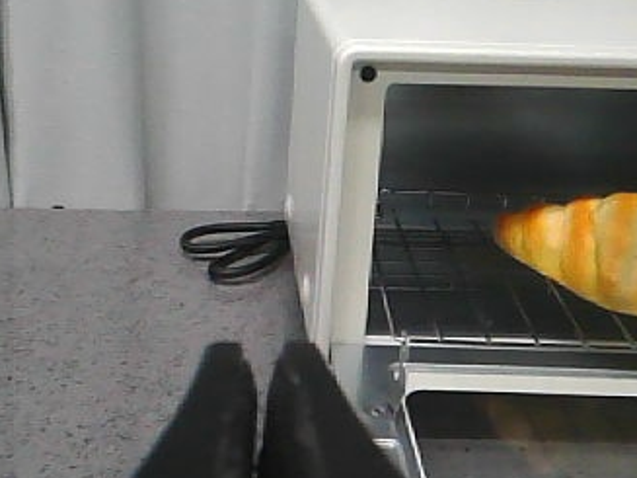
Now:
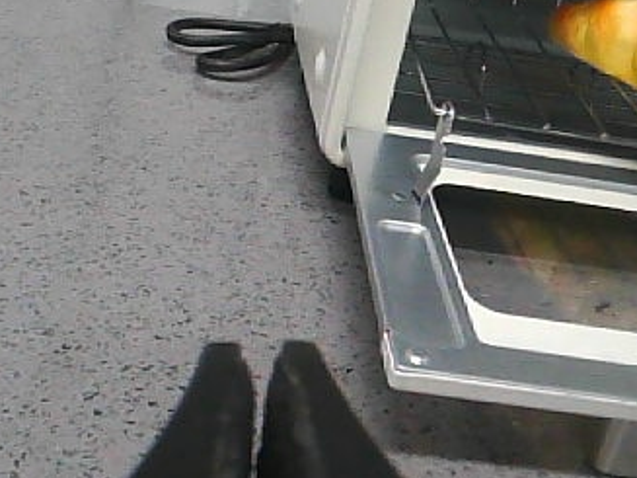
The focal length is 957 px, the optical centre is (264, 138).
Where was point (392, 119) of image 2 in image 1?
[370, 331]
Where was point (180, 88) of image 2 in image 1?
[195, 299]
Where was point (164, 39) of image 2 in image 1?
[179, 250]
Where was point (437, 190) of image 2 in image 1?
[410, 397]
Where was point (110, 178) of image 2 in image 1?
[140, 406]
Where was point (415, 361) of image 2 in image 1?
out of view
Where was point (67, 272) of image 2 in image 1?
out of view
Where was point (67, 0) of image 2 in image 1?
[93, 219]
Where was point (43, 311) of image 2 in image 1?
out of view
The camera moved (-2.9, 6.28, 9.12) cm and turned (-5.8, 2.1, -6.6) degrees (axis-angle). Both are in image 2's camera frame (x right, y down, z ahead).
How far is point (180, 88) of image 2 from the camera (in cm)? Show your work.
Same point in image 1: (195, 299)
Lens distortion: small
With the camera's turn undone = (195, 299) rotated by (5.8, -2.1, 6.6) degrees = (148, 190)
Parallax in y = 190 − 88 = 102 px
Pixels from centre = 190 − 138 = 52 px
Depth = (focal length × move down − pixels from centre × move ahead) / parallax = (957 × 6.28 − 52 × 9.12) / 102 = (6009.96 − 474.24) / 102 = 5535.72 / 102 = 54.3 cm
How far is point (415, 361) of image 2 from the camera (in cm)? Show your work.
Same point in image 1: out of view, so can't triangulate
Estimated depth ≈ 28.2 cm
